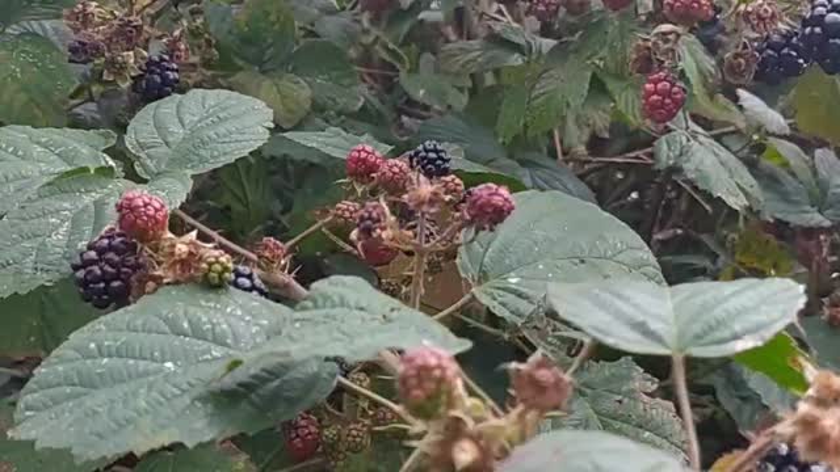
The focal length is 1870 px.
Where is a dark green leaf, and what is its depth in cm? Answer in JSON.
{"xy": [680, 315], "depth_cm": 44.0}
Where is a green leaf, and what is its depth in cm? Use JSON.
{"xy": [164, 375], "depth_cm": 45.9}
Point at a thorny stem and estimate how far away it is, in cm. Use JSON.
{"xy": [268, 278], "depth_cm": 52.0}
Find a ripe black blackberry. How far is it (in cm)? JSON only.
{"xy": [108, 269], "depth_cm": 50.3}
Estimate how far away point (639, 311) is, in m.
0.433
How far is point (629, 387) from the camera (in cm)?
55.5
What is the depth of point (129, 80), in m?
0.671
